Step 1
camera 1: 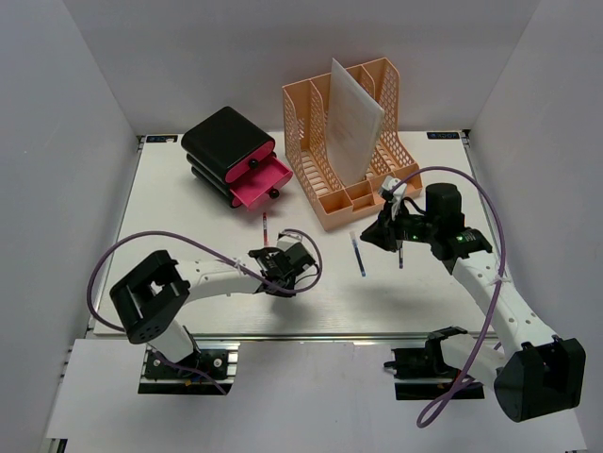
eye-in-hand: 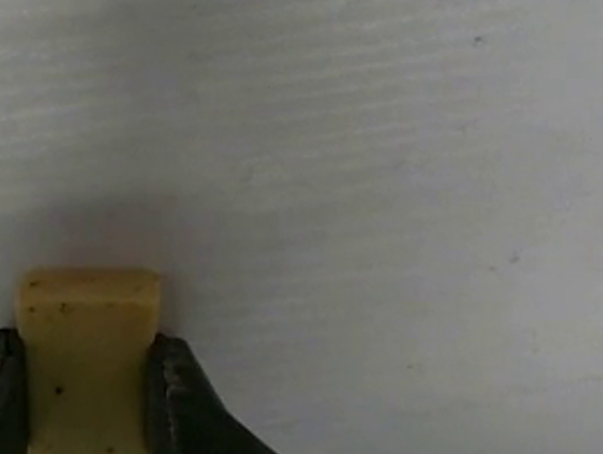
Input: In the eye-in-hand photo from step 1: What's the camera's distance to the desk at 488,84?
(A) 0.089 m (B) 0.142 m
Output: (B)
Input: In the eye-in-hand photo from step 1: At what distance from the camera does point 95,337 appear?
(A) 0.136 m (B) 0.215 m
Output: (A)
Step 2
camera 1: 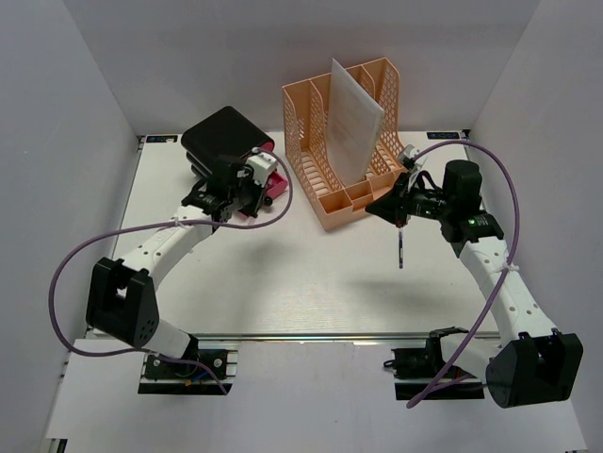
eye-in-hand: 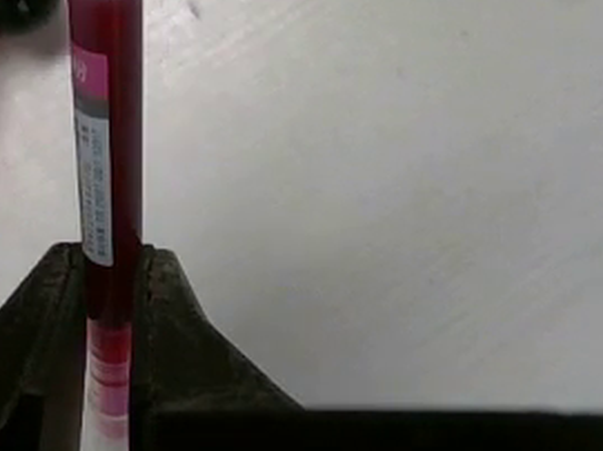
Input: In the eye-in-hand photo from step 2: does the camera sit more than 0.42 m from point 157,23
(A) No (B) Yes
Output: (A)
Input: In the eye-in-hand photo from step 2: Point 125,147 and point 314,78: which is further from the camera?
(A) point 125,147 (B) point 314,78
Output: (B)
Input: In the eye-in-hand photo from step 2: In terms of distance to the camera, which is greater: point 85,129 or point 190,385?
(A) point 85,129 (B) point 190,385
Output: (A)
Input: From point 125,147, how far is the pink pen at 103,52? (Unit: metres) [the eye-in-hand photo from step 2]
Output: 0.017 m
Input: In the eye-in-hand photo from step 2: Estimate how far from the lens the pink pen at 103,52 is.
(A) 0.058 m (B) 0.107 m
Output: (B)
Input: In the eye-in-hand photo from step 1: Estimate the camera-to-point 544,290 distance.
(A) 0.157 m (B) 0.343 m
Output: (A)
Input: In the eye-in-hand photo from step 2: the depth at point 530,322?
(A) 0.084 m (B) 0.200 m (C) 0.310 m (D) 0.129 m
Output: (C)
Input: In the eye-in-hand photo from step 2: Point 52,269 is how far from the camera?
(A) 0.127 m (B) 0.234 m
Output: (A)
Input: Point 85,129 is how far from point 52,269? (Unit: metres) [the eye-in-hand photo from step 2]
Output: 0.024 m
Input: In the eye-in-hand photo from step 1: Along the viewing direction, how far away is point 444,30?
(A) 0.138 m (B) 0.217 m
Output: (A)
